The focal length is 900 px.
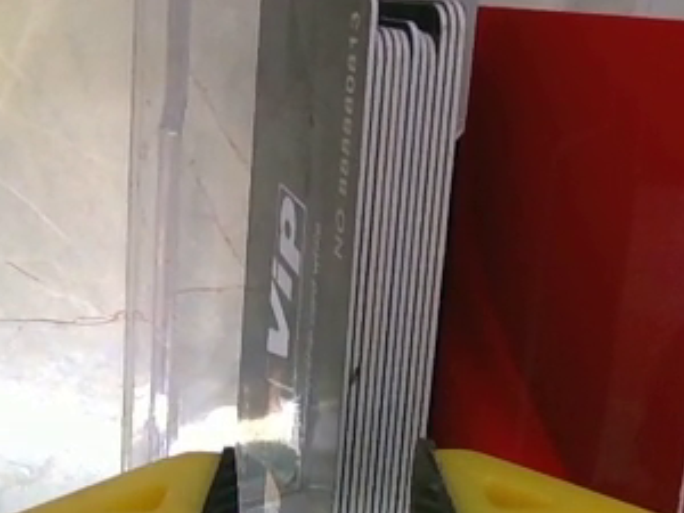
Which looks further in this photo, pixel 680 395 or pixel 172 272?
pixel 172 272

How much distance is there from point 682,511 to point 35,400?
11.7cm

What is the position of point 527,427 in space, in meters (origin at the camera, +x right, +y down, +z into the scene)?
(0.022, 0.020, 0.109)

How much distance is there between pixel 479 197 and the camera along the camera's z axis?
11.3cm

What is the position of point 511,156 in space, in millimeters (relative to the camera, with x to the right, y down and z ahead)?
(20, -12, 108)

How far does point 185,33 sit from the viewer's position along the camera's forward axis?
0.146 m

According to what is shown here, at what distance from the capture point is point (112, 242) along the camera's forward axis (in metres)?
0.158

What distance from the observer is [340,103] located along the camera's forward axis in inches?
3.85

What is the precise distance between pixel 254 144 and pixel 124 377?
2.14 inches

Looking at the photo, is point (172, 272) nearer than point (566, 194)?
No

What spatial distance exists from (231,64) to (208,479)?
0.082 meters

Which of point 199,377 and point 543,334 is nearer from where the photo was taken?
point 543,334

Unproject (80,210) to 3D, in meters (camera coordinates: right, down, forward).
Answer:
(-0.046, -0.008, 0.157)

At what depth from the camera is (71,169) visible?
155 mm

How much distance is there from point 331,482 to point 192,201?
0.067m

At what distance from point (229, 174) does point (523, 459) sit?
7.0 centimetres

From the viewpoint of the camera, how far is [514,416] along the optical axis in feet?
0.364

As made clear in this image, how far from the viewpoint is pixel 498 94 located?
0.109 meters

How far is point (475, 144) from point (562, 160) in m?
0.014

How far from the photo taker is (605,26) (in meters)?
0.096

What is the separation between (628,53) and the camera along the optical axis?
94 mm
